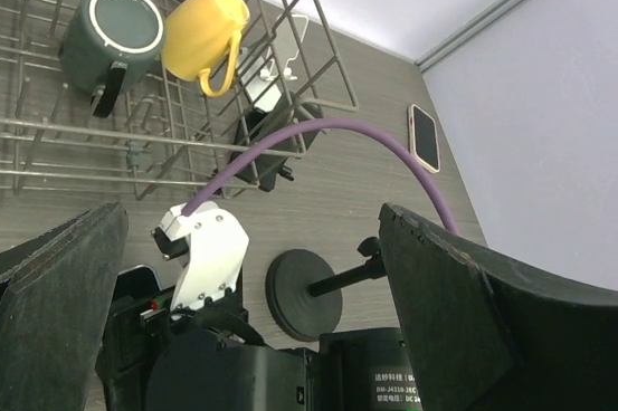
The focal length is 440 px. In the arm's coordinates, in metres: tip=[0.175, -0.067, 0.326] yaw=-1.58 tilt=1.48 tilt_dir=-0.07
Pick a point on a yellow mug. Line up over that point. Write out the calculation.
Yellow mug: at (205, 28)
Where the gripper would land: (50, 351)
Offset right in the picture ≈ 0.059 m
Offset up in the picture ≈ 0.316 m
Picture right, in the arm's axes = (cos(yaw), sin(yaw)) = (cos(-1.58), sin(-1.58)) = (-0.009, -1.000)
Picture up, in the arm's axes = (-sin(yaw), cos(yaw)) = (1.000, -0.009)
Move = offset right * picture right + offset up * picture up = 0.059 * (-0.009, -1.000) + 0.316 * (1.000, -0.009) = (0.315, -0.062) m
Goal = tip + move = (0.175, -0.067) + (0.315, -0.062) = (0.490, -0.129) m
Distance to move = sqrt(0.315^2 + (-0.062)^2) = 0.321 m
Lined up to begin with (within 0.02 m)? 0.321 >= 0.02, so no
